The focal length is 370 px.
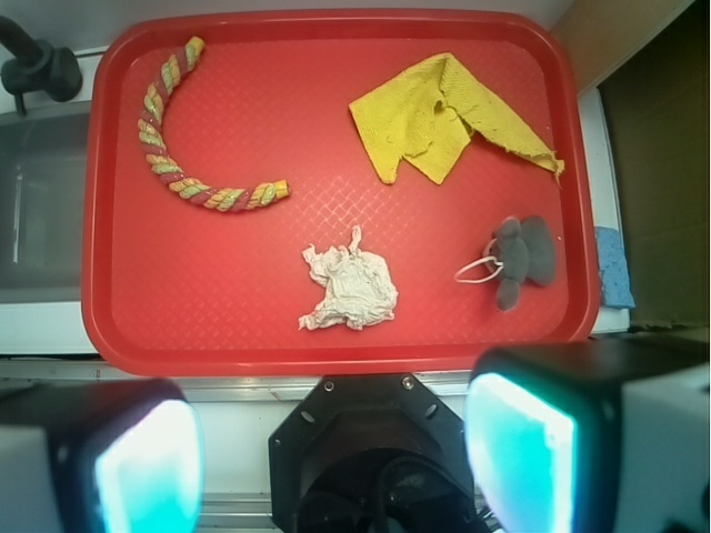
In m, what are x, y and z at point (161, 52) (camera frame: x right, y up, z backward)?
(-0.160, 0.199, -0.317)

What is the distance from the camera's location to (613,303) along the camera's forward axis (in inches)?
11.43

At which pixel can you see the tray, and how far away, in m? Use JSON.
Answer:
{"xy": [221, 333], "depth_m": 0.294}

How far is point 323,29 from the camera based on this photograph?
31.3 centimetres

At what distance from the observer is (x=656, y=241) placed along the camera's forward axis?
0.922 feet

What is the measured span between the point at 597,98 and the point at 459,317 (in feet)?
0.832

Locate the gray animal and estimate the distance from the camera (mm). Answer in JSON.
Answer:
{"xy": [520, 257], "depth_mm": 263}

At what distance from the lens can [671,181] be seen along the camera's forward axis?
26.2 cm

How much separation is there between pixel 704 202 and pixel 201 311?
0.388m

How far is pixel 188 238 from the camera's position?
30.1 cm

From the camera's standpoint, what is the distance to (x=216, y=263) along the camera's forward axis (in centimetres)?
29.9

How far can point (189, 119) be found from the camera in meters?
0.310

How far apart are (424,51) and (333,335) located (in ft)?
0.863

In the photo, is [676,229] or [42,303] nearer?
[676,229]

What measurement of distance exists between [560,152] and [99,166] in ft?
1.291

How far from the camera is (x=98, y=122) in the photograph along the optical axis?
0.983 ft

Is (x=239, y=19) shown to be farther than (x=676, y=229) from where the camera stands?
Yes

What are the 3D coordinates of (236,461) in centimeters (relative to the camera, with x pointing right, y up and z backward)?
(-8.2, -15.3, -28.9)
